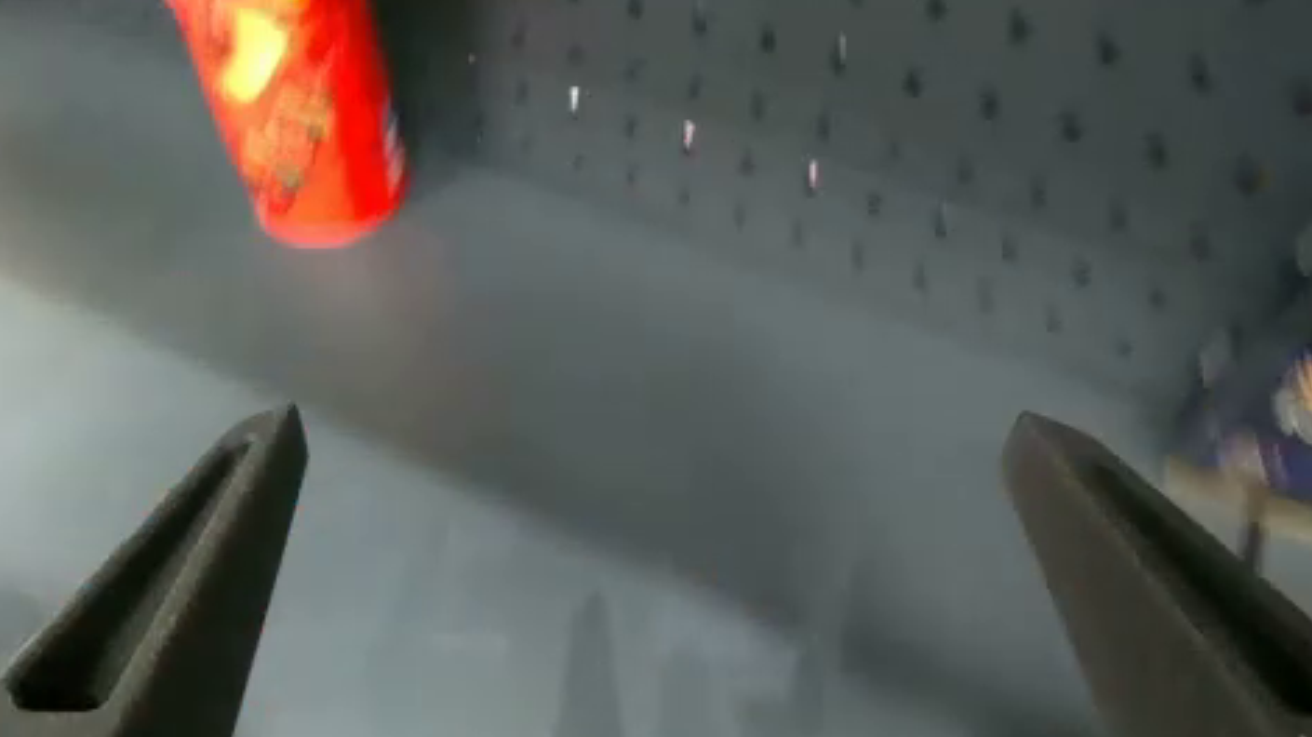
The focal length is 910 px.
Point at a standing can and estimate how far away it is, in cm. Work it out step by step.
Pixel: (288, 101)
Opposite edges: (214, 112), (386, 74)
Size in pixels = √((386 - 214)² + (112 - 74)²) = 176 px
Real size ≈ 6.7 cm
Depth = focal length × real size / size in pixels = 910 × 6.7 / 176 = 34.6 cm
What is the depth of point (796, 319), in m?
0.365
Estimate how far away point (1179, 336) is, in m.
0.316
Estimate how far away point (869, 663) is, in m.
0.290
